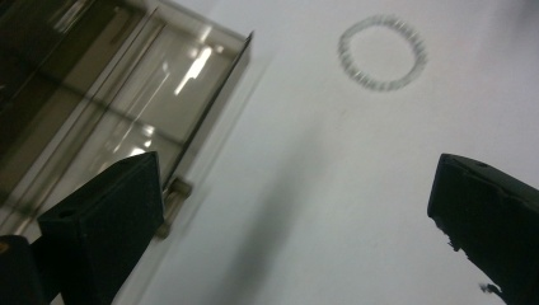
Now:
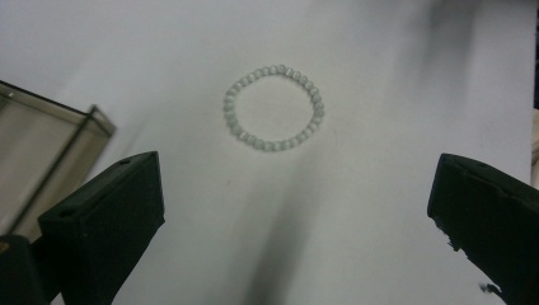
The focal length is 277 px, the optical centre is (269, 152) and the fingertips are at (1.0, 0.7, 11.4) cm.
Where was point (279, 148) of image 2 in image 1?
[385, 88]
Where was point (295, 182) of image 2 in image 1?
[397, 120]
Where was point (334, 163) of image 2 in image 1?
[432, 106]
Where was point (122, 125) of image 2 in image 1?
[255, 55]
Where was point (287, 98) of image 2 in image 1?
[394, 45]
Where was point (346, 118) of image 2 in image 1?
[444, 68]
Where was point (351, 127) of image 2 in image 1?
[448, 76]
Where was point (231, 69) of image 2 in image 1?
[347, 14]
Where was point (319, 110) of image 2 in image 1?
[421, 58]
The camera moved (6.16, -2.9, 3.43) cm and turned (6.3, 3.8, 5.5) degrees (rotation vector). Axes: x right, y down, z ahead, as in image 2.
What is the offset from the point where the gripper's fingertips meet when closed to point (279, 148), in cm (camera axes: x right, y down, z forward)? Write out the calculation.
In image 1: (385, 88)
Lens distortion: small
Without the rotation = (385, 88) rotated by (-6.3, -3.8, -5.5) degrees = (357, 111)
Disparity in x = 357 - 279 = 78 px
Pixels from centre = 357 - 269 = 88 px
Depth = (focal length × move right - pixels from centre × move ahead) / disparity = (277 × 6.16 - 88 × 3.43) / 78 = (1706.32 - 301.84) / 78 = 1404.48 / 78 = 18.0 cm
Right of the camera = (x - centre x) × depth / focal length = (279 - 269) × 18.0 / 277 = 0.6 cm
Down from the camera = (y - centre y) × depth / focal length = (148 - 152) × 18.0 / 277 = -0.3 cm
From the fingertips = (right, down, depth) - fingertips = (0.6, -0.3, 18.0) - (1.0, 0.7, 11.4) = (-0.4, -1.0, 6.6) cm
Between the fingers? no
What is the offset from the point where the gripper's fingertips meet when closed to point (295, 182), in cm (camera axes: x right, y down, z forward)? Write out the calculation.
In image 1: (397, 120)
Lens distortion: small
Without the rotation = (397, 120) rotated by (-6.3, -3.8, -5.5) degrees = (372, 140)
Disparity in x = 372 - 295 = 77 px
Pixels from centre = 372 - 269 = 103 px
Depth = (focal length × move right - pixels from centre × move ahead) / disparity = (277 × 6.16 - 103 × 3.43) / 77 = (1706.32 - 353.29) / 77 = 1353.03 / 77 = 17.6 cm
Right of the camera = (x - centre x) × depth / focal length = (295 - 269) × 17.6 / 277 = 1.7 cm
Down from the camera = (y - centre y) × depth / focal length = (182 - 152) × 17.6 / 277 = 1.9 cm
From the fingertips = (right, down, depth) - fingertips = (1.7, 1.9, 17.6) - (1.0, 0.7, 11.4) = (0.7, 1.2, 6.2) cm
Between the fingers? no
